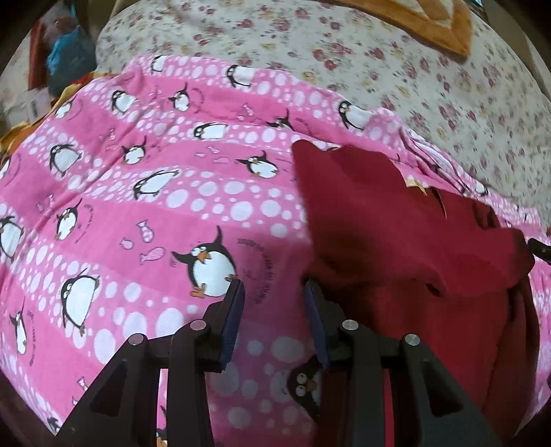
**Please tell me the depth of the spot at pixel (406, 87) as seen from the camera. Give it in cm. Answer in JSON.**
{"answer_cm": 26.2}

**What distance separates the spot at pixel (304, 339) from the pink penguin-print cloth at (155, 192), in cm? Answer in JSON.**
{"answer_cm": 18.1}

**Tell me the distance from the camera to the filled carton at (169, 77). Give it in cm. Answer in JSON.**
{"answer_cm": null}

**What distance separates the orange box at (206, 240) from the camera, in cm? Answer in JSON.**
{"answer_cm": null}

